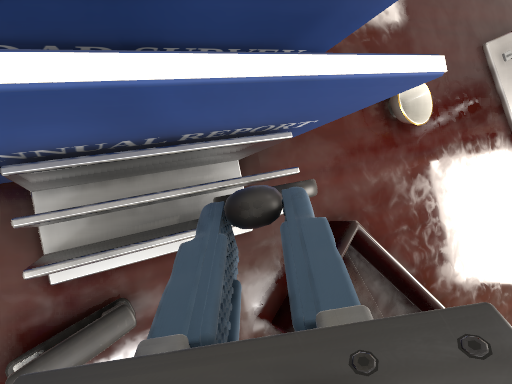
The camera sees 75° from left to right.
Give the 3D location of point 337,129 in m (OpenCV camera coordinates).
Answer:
(0.112, -0.086, 0.458)

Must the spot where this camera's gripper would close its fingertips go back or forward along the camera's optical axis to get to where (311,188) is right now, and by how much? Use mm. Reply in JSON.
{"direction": "forward", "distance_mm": 95}

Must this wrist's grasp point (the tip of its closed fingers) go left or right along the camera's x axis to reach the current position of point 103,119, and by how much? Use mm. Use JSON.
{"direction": "left", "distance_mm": 73}

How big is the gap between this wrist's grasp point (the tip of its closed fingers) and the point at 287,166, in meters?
0.27

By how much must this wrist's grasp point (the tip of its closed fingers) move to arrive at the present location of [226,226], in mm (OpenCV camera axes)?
(-14, 1, -15)

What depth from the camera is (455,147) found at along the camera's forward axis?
0.57 meters

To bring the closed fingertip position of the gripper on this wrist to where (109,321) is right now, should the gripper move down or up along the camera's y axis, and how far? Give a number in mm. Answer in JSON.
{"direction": "down", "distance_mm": 96}

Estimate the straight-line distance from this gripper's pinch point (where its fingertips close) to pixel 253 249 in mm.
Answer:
239

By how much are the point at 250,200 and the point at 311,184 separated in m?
0.13

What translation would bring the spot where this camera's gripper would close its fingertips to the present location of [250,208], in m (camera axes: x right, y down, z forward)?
(-0.003, -0.007, -0.026)

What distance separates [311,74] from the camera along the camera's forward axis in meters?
0.16

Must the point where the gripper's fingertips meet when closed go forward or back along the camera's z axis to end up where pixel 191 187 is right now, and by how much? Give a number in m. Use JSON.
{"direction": "forward", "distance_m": 0.083}

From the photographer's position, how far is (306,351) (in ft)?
0.20

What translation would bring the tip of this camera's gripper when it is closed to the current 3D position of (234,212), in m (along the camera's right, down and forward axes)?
(-0.010, -0.006, -0.024)

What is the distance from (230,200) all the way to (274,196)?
17 mm

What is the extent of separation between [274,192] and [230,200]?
18 millimetres

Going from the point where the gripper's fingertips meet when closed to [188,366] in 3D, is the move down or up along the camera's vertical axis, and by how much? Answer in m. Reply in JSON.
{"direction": "down", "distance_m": 0.019}

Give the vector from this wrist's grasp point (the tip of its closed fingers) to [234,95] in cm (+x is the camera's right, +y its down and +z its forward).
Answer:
(-1.2, -6.0, 0.8)

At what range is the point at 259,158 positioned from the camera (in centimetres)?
39.9

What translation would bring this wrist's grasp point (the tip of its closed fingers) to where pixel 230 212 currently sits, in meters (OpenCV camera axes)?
(-0.011, -0.005, -0.022)
